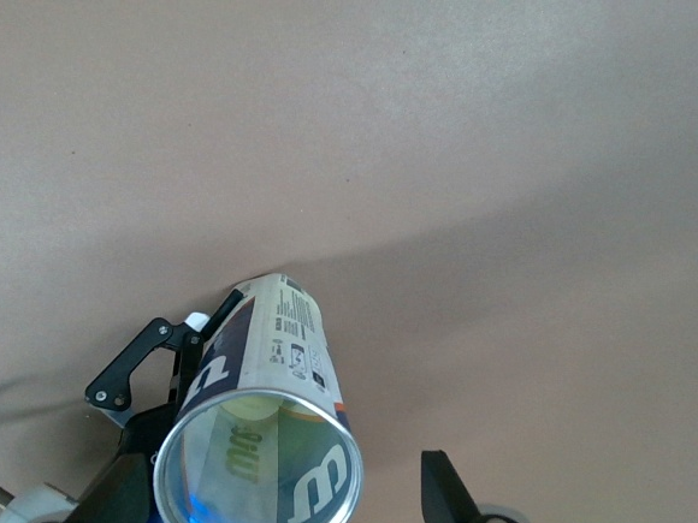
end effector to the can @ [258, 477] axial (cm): 5
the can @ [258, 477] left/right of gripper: left
